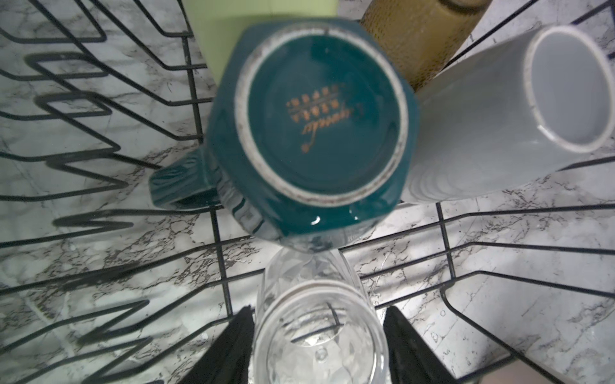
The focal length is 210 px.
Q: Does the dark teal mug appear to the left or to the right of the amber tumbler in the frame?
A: left
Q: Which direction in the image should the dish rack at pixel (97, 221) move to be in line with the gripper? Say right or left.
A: right
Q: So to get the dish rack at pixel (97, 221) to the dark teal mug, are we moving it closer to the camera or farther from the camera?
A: closer
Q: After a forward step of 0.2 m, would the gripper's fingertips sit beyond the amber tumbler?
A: yes
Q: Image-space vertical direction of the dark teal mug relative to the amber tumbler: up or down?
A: down
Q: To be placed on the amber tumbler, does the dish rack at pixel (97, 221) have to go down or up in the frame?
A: up
